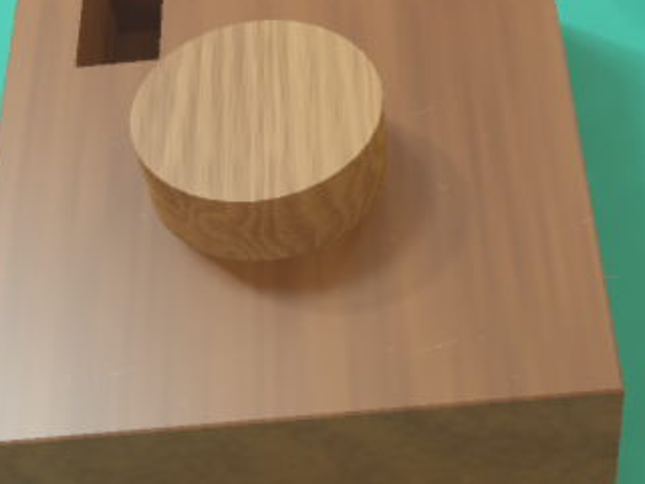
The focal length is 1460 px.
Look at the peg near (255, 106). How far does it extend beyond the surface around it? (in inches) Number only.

0.6

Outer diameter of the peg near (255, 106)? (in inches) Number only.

1.8

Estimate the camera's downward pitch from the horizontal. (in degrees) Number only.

49

